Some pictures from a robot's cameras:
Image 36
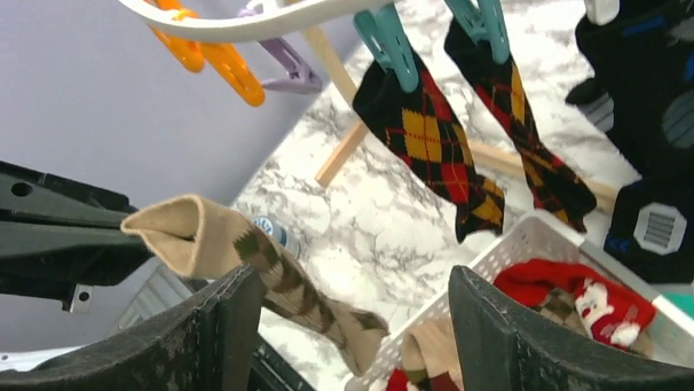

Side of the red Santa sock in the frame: right.
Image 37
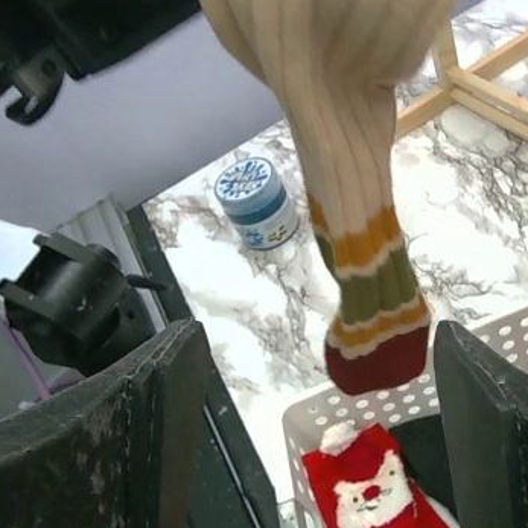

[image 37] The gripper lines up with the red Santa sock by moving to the right.
